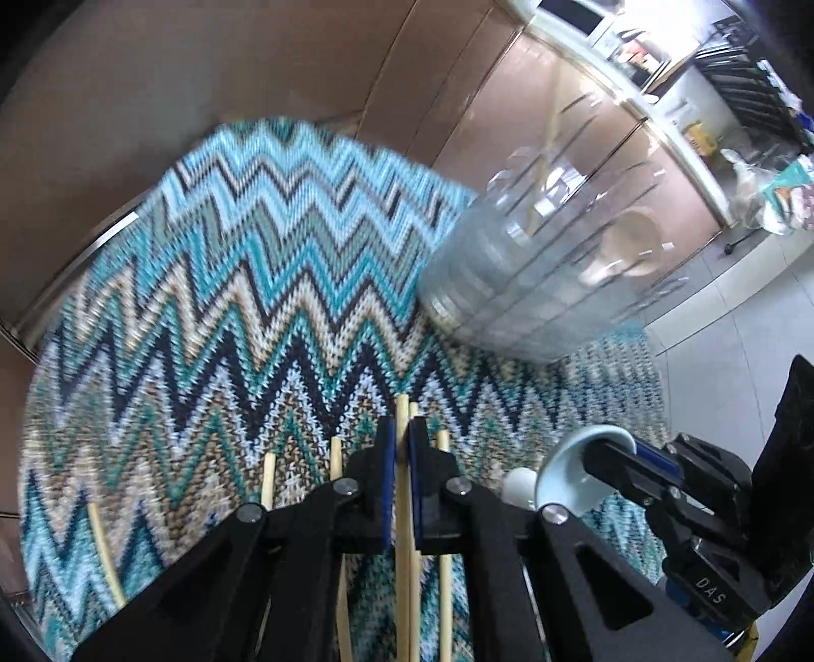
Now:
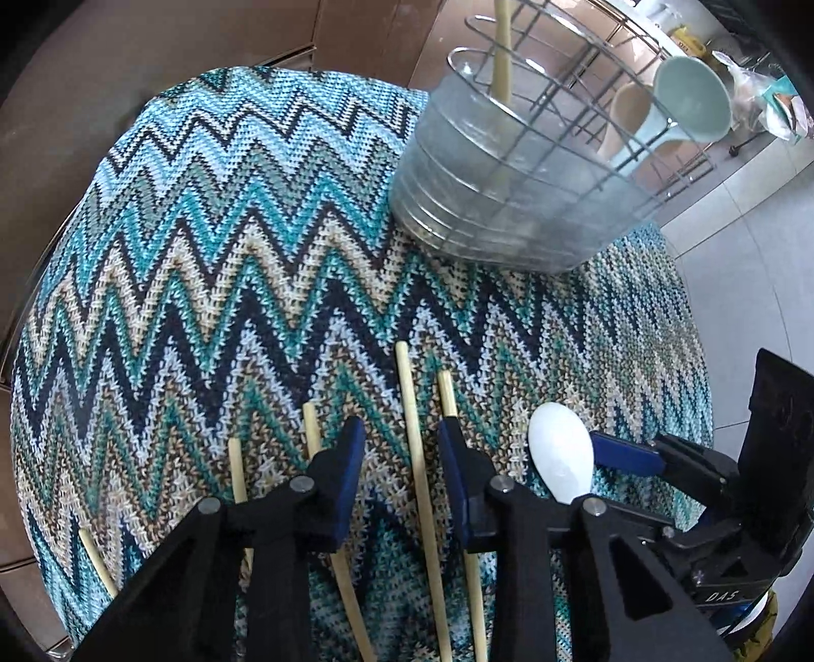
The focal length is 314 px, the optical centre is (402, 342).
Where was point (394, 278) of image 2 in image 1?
[413, 351]
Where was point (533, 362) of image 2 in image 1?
[513, 433]
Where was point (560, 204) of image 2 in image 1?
[551, 312]
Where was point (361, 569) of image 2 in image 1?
[355, 579]
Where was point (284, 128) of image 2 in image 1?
[338, 198]
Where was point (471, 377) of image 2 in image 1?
[462, 438]
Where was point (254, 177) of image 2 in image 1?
[309, 240]
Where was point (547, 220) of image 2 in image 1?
[539, 322]
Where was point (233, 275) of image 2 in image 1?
[287, 322]
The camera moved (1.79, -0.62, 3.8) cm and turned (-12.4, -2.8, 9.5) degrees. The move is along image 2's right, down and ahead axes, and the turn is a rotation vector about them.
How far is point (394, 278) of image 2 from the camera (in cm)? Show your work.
Match in image 1: (413, 351)
Lens distortion: small
Corrected for the turn = (413, 351) rotated by (12.4, 2.8, -9.5) degrees = (424, 279)
Shift in x = 424 - 394 = 30 px
Pixels from centre = 424 - 402 = 22 px
Depth = (focal length · move right - pixels from centre · move ahead) / shift = (314 · 1.79 - 22 · 3.8) / 30 = (562.06 - 83.6) / 30 = 478.46 / 30 = 15.9 cm
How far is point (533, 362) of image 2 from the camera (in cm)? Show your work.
Match in image 1: (513, 433)
Lens distortion: too large to triangulate
Depth by eye ≈ 16.3 cm
